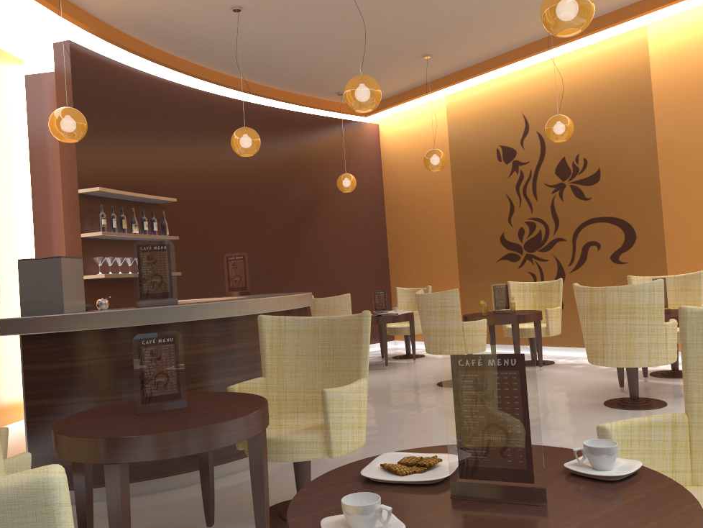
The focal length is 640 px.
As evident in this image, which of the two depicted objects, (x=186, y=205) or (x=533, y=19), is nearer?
(x=533, y=19)

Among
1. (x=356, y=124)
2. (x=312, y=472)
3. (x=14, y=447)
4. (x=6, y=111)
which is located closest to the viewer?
(x=312, y=472)

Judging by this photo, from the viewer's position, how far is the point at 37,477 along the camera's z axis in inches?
24.0

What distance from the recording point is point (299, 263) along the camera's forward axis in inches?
376

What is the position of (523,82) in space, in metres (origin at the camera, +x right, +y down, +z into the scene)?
(2.34, -2.47, 8.67)

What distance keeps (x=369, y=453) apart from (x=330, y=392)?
1.52m

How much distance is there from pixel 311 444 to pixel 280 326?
0.82 m

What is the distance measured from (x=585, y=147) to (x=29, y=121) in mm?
6690

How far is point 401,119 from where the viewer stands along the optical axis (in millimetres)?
10482

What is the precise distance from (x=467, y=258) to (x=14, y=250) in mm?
5990

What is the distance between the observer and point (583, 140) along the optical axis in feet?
26.4

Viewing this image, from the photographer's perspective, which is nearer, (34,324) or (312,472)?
(34,324)

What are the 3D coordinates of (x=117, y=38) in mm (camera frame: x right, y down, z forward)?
(-2475, -2384, 6745)

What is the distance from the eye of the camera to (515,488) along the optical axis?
4.51 ft

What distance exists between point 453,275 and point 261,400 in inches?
285

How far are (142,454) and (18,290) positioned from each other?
5.06 meters

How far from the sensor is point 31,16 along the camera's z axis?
603 centimetres

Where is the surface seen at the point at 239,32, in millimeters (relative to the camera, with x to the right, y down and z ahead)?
(-1248, -2564, 7072)

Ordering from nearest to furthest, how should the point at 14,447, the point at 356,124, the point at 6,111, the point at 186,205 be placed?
the point at 14,447 → the point at 6,111 → the point at 186,205 → the point at 356,124

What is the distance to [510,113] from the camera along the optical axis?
884 centimetres

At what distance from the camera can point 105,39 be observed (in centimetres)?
665

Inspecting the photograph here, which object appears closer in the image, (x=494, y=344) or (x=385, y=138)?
(x=494, y=344)

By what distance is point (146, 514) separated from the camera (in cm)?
343
